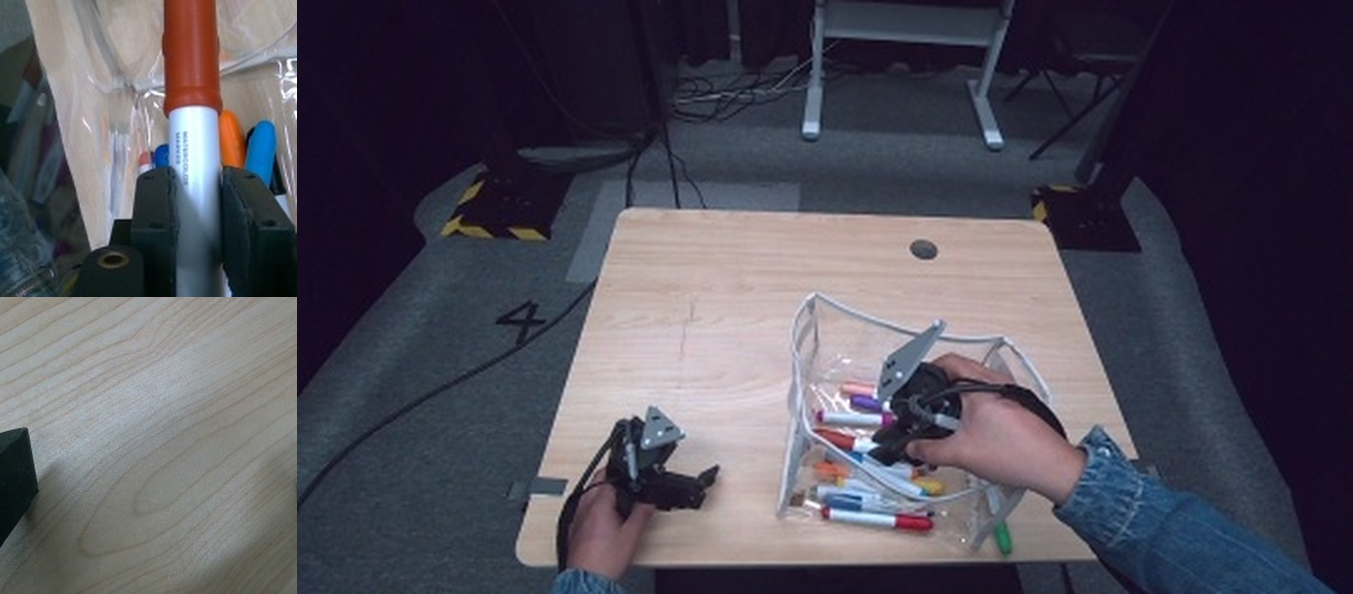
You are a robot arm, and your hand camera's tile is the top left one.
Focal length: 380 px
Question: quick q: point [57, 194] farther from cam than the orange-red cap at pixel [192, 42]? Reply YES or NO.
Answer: YES

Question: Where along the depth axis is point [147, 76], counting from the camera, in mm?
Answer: 268 mm or so.

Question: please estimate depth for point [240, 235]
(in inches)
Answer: Depth: 3.2 in.

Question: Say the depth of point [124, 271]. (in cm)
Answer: It's roughly 6.6 cm from the lens.

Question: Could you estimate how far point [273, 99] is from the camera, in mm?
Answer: 254 mm or so.

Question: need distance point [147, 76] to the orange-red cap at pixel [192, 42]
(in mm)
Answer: Somewhere around 144 mm.

